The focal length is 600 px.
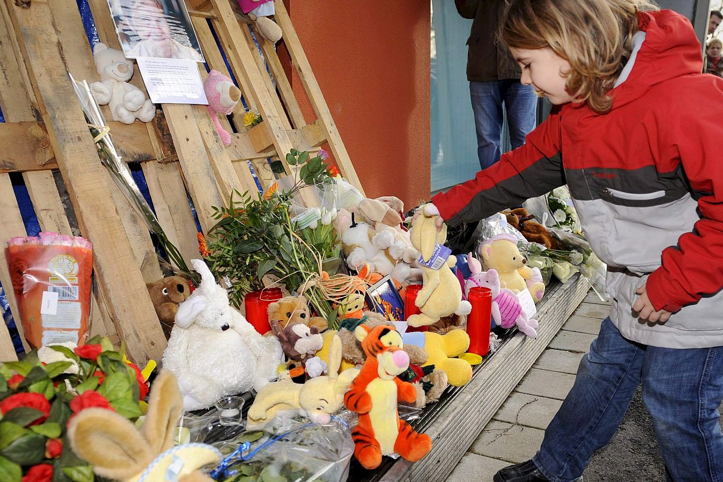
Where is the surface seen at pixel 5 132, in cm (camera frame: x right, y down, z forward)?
(-128, -39, 211)

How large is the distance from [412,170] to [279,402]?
3533 millimetres

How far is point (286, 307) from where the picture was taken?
7.38 ft

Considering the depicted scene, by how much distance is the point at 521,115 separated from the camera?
15.1ft

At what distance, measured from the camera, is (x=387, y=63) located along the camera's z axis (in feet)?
15.0

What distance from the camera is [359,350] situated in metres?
1.96

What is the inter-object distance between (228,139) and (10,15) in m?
1.03

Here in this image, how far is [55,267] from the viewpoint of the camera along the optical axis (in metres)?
1.95

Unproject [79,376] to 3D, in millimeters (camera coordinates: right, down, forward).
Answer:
(-663, 317, 1365)

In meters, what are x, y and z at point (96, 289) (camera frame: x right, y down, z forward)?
(-1.00, 0.18, 2.20)

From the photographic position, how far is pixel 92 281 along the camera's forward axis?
7.17ft

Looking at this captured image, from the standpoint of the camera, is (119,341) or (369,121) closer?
(119,341)

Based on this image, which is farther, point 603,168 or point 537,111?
point 537,111

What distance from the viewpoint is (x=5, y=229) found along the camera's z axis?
81.9 inches

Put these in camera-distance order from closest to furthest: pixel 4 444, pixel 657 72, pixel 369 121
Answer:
1. pixel 4 444
2. pixel 657 72
3. pixel 369 121

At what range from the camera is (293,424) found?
1.79m

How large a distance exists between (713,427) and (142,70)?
243cm

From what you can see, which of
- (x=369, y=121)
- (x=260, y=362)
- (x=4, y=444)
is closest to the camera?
(x=4, y=444)

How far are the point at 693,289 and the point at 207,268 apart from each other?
1.44 metres

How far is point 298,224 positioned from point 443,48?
404 centimetres

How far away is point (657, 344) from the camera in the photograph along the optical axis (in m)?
1.65

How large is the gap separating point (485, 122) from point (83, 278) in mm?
3414
